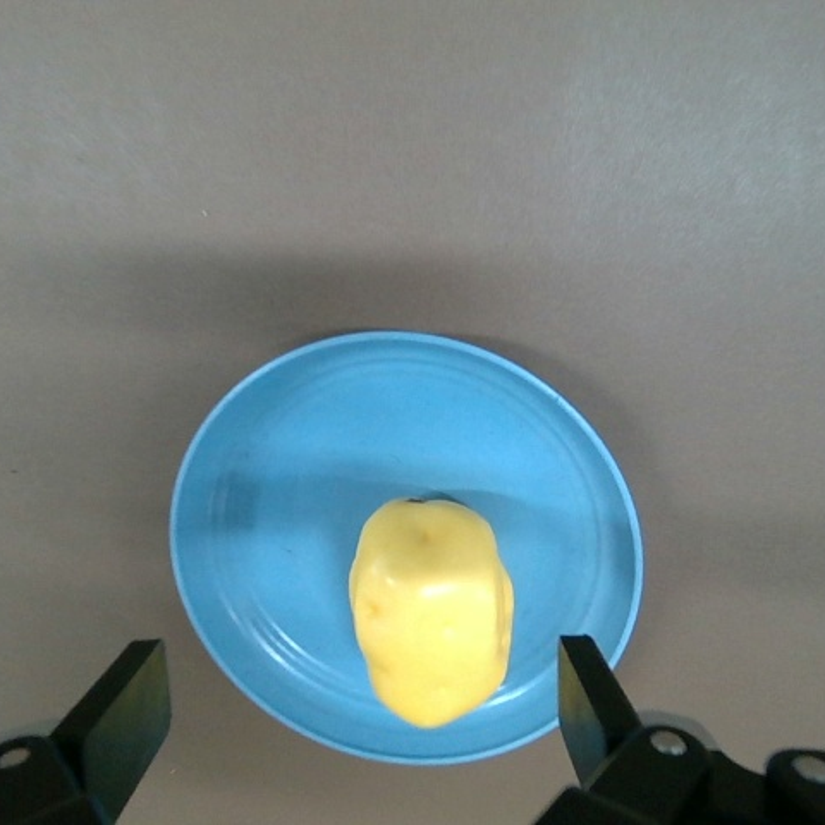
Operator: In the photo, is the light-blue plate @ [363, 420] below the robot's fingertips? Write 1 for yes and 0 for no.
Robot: 0.
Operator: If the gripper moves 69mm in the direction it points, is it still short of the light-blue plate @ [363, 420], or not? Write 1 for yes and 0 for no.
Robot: 1
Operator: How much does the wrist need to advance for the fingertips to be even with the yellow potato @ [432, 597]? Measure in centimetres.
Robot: Around 8.0cm forward.
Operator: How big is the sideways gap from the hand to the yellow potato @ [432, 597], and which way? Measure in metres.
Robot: 0.020m right to line up with the yellow potato @ [432, 597].
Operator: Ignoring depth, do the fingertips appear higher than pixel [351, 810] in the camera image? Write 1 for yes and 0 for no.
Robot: 1.
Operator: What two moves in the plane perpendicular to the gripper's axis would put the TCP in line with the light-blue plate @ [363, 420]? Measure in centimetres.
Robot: The alignment correction needed for the light-blue plate @ [363, 420] in the gripper frame is 0.7cm left and 4.4cm up.
